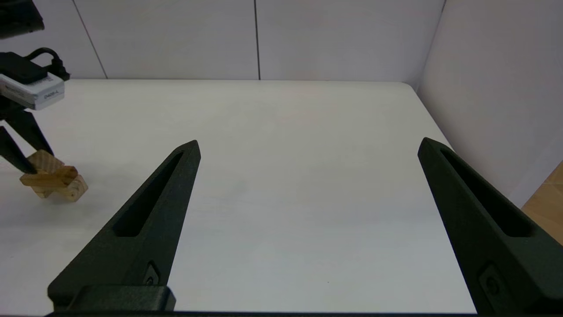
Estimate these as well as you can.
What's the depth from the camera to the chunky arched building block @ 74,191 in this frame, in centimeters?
38.7 cm
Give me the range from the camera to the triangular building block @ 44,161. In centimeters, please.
36.6 cm
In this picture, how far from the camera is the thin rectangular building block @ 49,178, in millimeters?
372 mm
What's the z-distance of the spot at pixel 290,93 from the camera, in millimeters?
641 mm
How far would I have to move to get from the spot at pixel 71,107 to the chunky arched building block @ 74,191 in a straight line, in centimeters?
32.1 cm
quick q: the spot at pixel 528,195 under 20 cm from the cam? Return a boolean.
False
